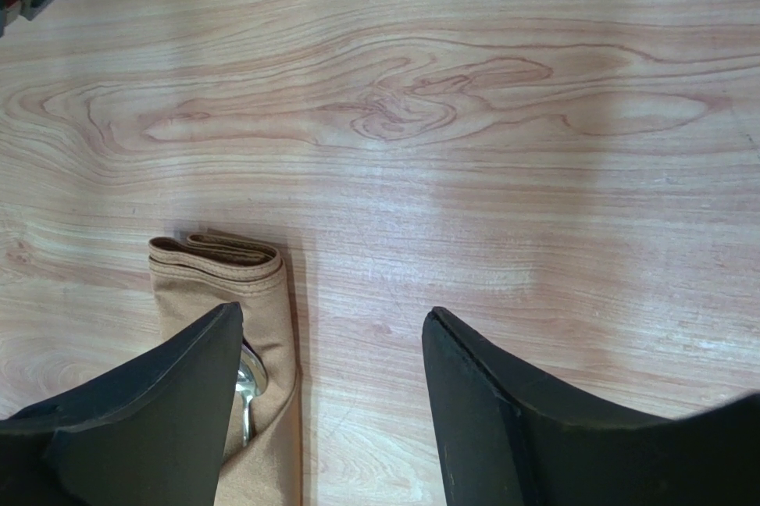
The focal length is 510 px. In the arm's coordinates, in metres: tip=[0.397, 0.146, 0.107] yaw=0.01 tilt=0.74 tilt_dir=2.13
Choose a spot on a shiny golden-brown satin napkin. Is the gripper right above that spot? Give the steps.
Shiny golden-brown satin napkin: pixel (210, 269)
Where the gripper would land: (417, 246)
Gap right in the image: about -0.100 m
Gap up in the image: about -0.017 m
Image right, in the arm's axes = (cos(yaw), sin(yaw)) = (cos(0.01), sin(0.01)) = (1.000, 0.010)
Image up, in the arm's axes = (-sin(yaw), cos(yaw)) = (-0.010, 1.000)
Move = gap right * image right + gap up * image up = -0.100 * (1.000, 0.010) + (-0.017) * (-0.010, 1.000) = (-0.100, -0.018) m
Target = tip + move = (0.397, 0.146) + (-0.100, -0.018) = (0.297, 0.128) m
Distance to move = sqrt((-0.100)^2 + (-0.018)^2) = 0.102 m
Lined up (within 0.02 m)? 0.102 >= 0.02, so no
